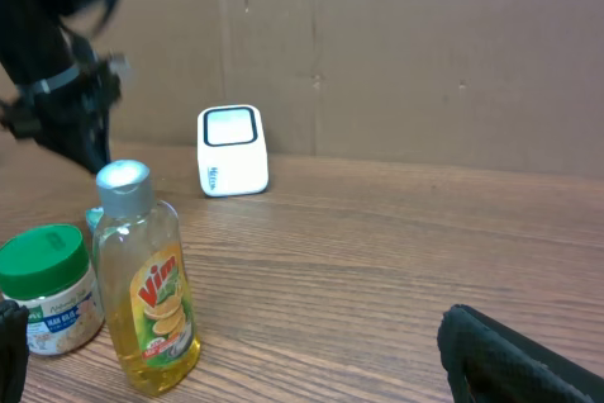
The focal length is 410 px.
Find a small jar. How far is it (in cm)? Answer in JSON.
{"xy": [41, 265], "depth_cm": 29.5}
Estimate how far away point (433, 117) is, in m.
0.56
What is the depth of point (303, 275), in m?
0.39
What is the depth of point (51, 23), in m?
0.34
